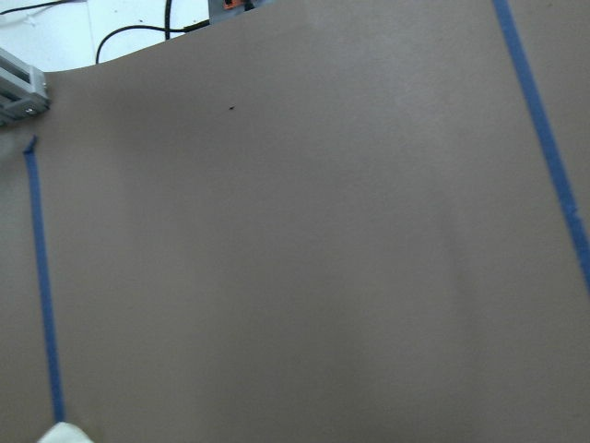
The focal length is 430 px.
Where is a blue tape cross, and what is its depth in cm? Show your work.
Position in the image: (29, 152)
Edge pixels: (30, 142), (58, 421)
Span in pixels = sqrt((58 - 30)**2 + (421 - 142)**2) = 280 px
Physical span ~ 23.5 cm
Depth = focal length * physical span / span in pixels = 430 * 23.5 / 280 = 36.1 cm
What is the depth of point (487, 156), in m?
0.303
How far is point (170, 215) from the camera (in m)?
0.343
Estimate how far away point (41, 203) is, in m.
0.367
